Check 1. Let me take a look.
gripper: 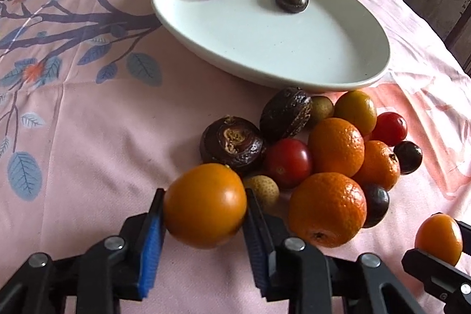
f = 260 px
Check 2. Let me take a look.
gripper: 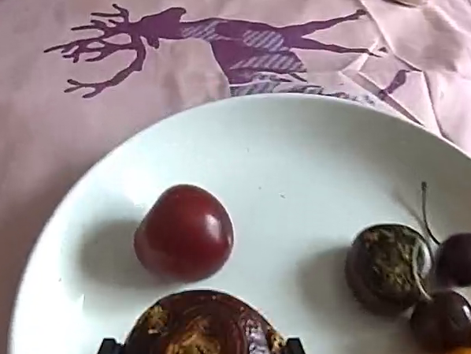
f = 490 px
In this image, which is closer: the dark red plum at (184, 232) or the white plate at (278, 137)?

dark red plum

